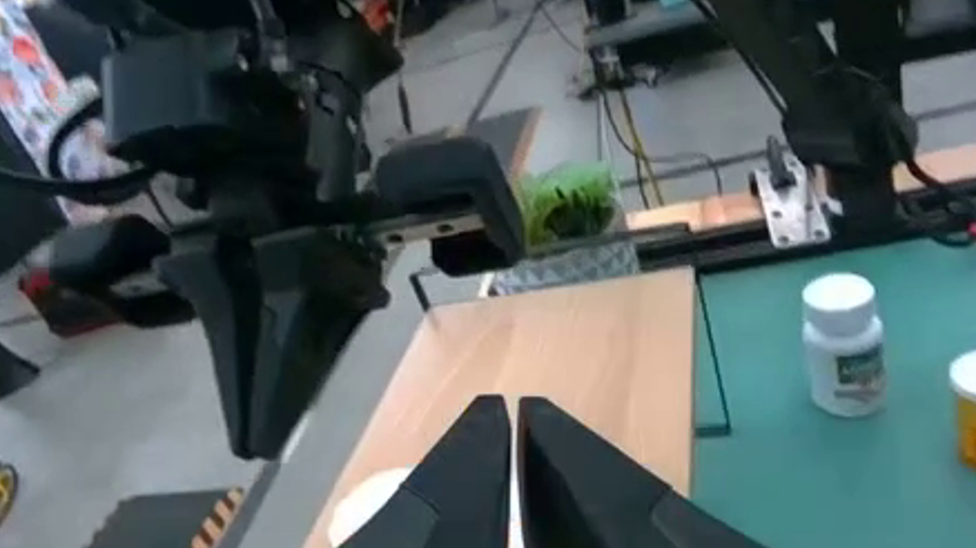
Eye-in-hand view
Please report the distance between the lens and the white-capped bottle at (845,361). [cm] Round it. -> Roughly 49 cm.
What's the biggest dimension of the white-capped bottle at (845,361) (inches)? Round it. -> About 4 in, I think.
